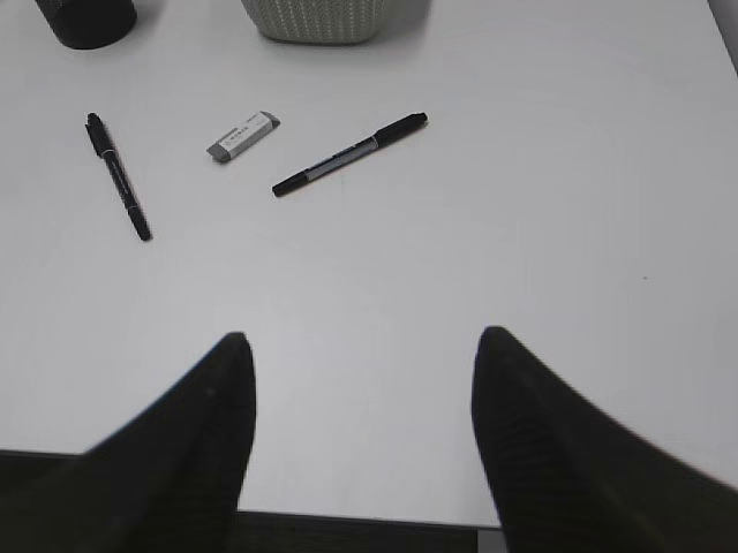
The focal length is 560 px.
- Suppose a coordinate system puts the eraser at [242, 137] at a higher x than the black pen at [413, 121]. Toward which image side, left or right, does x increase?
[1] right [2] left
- 2
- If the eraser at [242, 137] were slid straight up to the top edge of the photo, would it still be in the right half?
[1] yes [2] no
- 2
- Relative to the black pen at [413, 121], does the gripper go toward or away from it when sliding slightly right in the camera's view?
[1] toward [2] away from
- 1
